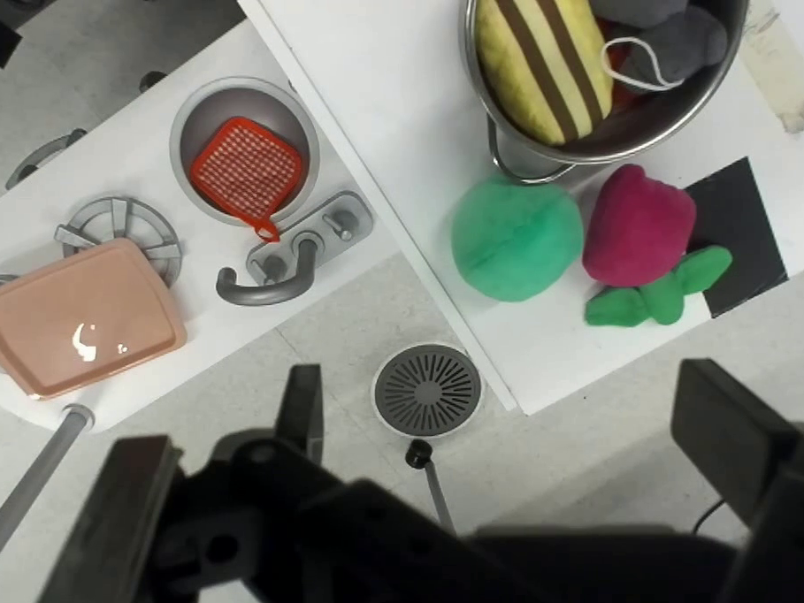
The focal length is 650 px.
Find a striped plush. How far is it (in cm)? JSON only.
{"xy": [540, 42], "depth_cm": 28.7}
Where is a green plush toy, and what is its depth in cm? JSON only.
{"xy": [623, 306], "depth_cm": 39.1}
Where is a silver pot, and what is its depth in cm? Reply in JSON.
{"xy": [635, 129], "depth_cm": 31.9}
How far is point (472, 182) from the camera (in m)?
0.36
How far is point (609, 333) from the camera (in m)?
0.41
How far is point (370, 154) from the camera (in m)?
0.35
